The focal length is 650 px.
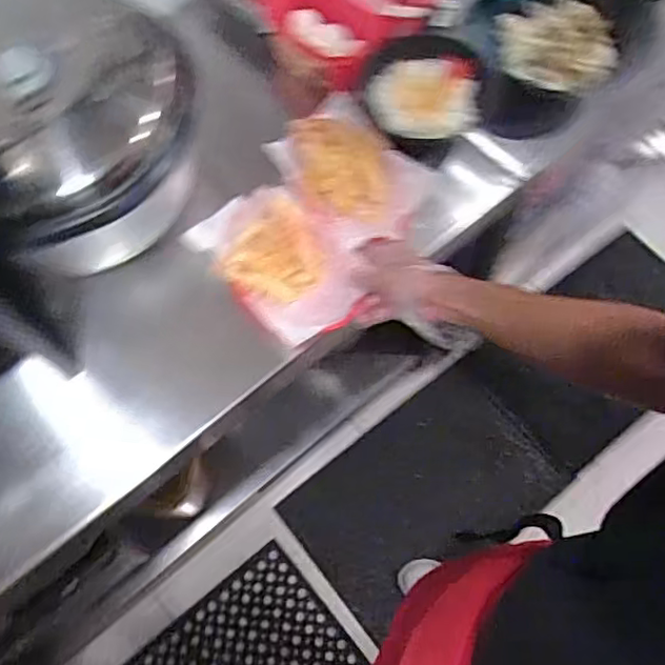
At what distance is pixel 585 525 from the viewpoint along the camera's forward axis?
1477 millimetres

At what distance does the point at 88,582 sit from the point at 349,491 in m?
0.618

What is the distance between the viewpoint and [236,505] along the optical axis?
4.763ft

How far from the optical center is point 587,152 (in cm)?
124.7

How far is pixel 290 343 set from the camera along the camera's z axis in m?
0.800

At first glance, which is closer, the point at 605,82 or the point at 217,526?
the point at 605,82

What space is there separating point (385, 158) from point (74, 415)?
0.617 metres

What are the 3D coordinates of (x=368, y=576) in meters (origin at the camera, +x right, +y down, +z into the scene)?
(0.083, 0.561, 1.492)

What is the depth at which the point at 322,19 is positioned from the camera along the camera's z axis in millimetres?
984

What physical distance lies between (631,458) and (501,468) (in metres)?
0.287

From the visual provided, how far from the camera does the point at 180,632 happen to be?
1.454 metres

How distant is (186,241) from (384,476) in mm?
934

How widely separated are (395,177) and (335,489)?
904 millimetres

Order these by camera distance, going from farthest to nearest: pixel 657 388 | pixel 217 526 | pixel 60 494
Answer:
1. pixel 217 526
2. pixel 60 494
3. pixel 657 388

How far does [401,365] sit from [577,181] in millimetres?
548

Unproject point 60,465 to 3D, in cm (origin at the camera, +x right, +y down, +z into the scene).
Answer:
(-42.6, 20.9, 101.0)

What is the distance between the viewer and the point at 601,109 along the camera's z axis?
1.008m

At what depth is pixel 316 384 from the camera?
57.52 inches

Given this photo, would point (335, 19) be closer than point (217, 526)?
Yes

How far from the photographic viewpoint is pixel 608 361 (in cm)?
60.0

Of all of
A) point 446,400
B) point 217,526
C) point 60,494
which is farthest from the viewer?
point 446,400

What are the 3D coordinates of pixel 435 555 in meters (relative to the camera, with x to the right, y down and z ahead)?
(0.238, 0.517, 1.510)
